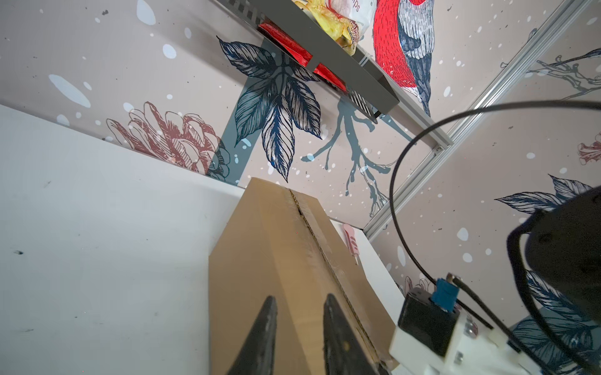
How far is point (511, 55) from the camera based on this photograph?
2.059ft

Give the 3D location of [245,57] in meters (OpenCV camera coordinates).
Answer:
(-0.118, -0.259, 0.466)

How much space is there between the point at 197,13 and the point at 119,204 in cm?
35.6

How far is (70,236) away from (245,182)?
1.250 ft

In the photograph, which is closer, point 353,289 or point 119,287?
point 353,289

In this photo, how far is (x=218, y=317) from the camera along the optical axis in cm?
27.1

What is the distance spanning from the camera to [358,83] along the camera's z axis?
38.6 centimetres

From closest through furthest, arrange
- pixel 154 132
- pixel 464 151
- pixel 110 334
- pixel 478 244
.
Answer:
pixel 110 334
pixel 154 132
pixel 478 244
pixel 464 151

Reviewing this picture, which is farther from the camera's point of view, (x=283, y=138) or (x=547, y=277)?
(x=283, y=138)

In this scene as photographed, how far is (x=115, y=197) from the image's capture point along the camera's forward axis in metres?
0.347

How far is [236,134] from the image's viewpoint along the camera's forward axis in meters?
0.546

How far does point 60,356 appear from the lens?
0.196 metres

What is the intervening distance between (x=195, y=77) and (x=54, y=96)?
25.6 cm

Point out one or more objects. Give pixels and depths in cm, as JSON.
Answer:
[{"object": "express box", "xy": [276, 259], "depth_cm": 21.1}]

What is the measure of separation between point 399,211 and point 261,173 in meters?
0.548

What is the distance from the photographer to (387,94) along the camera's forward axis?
409 mm

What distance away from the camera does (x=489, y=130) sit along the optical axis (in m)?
0.647

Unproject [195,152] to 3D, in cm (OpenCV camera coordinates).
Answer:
(-26.2, -7.2, 53.5)
